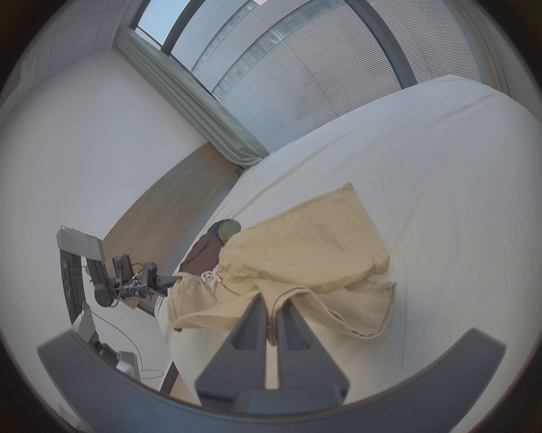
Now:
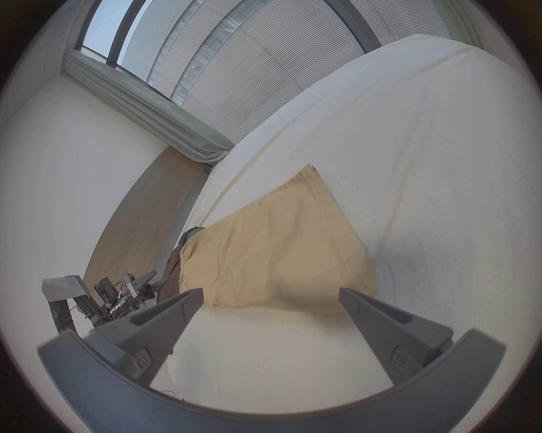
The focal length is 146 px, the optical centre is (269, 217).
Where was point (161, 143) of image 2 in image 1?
[201, 137]
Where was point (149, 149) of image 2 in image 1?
[189, 141]
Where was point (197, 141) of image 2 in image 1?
[235, 143]
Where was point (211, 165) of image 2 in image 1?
[243, 168]
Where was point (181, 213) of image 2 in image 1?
[208, 206]
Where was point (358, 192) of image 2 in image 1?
[385, 208]
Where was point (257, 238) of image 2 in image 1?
[300, 232]
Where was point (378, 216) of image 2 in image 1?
[397, 226]
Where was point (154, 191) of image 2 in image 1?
[188, 180]
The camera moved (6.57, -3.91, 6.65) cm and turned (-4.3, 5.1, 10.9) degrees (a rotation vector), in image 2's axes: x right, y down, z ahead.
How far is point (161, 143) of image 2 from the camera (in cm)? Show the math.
Same point in image 1: (201, 137)
Lens distortion: too large to triangulate
Depth by eye ≈ 103.8 cm
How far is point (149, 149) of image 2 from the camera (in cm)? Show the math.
Same point in image 1: (189, 141)
Lens distortion: too large to triangulate
Depth by eye ≈ 95.0 cm
